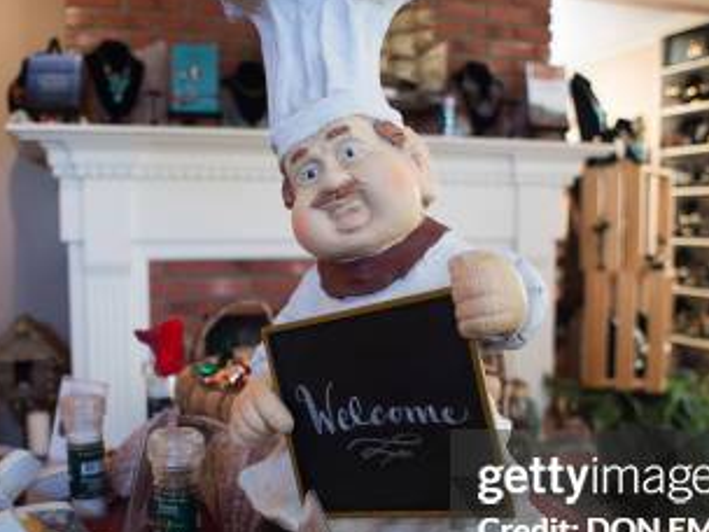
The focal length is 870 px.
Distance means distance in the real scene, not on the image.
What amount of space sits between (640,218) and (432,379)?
3.28 m

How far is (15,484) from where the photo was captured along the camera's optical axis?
1.23 m

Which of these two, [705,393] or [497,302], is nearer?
[497,302]

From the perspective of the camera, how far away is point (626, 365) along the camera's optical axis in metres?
3.77

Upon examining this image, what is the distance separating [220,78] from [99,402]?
1668 millimetres

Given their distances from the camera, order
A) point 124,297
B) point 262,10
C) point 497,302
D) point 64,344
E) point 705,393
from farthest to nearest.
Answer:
1. point 705,393
2. point 64,344
3. point 124,297
4. point 262,10
5. point 497,302

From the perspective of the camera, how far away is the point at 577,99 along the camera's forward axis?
316 centimetres

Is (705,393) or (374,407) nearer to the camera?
(374,407)

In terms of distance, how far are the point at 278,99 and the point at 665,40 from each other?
17.1 feet

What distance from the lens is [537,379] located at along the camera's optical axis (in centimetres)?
316

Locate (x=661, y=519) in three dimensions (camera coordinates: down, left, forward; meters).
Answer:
(0.28, -0.33, 0.94)

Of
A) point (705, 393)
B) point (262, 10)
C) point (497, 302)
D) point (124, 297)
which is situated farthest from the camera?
point (705, 393)

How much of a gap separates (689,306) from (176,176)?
3.92m

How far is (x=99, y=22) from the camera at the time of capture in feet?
8.87

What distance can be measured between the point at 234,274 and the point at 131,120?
22.4 inches

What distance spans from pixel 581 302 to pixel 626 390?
611 millimetres

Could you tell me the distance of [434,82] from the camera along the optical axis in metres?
2.85

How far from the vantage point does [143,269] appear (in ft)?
8.68

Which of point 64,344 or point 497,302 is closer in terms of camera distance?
point 497,302

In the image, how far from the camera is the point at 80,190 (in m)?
2.56

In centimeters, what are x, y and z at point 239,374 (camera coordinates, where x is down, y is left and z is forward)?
(16, 17, 125)

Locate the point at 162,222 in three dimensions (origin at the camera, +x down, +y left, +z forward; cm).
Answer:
(-13, 59, 265)

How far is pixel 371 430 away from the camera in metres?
0.84
